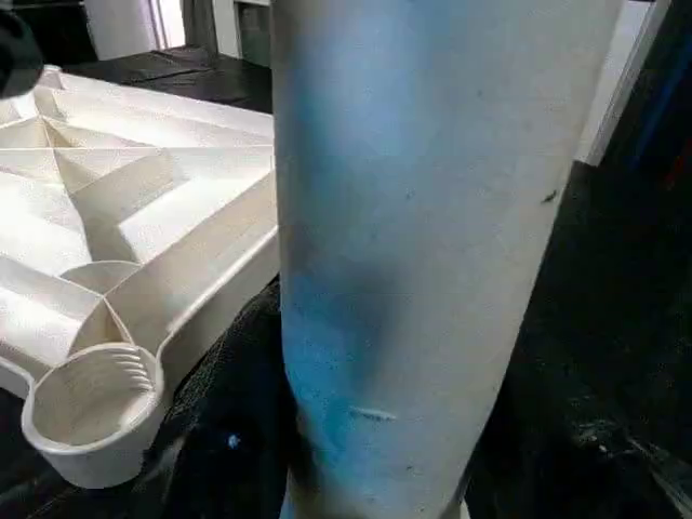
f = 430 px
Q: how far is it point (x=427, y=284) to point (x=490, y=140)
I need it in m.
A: ~0.02 metres.
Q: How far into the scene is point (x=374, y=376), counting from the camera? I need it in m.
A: ~0.06 metres.
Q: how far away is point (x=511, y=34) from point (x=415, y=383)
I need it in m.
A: ~0.05 metres.
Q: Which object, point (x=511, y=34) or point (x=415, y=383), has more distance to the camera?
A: Point (x=415, y=383).
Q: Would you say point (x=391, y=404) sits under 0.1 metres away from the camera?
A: Yes.
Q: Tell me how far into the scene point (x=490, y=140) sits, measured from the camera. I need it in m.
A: ~0.05 metres.
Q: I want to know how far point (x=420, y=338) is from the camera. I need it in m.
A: ~0.06 metres.
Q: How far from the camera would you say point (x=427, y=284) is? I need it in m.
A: ~0.06 metres.
